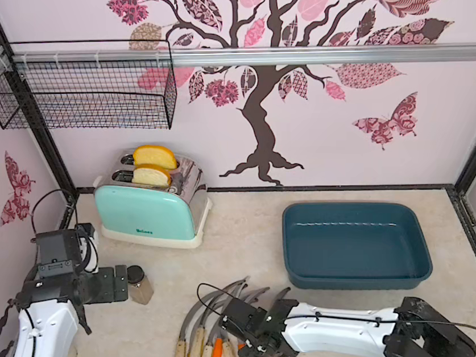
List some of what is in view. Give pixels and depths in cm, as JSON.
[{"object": "yellow bread slice", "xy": [156, 156], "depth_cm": 102.7}, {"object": "black wire basket", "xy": [30, 96], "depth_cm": 99.4}, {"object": "pale bread slice", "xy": [144, 175], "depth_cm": 100.4}]
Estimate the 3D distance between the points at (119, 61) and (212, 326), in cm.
63.7
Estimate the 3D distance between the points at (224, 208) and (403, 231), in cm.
50.0
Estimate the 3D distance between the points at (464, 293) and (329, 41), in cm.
68.5
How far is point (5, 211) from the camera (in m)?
0.980
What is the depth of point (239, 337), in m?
0.732
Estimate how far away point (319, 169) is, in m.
1.244
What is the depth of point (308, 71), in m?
1.007
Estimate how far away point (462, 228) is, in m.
1.150
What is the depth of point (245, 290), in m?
1.020
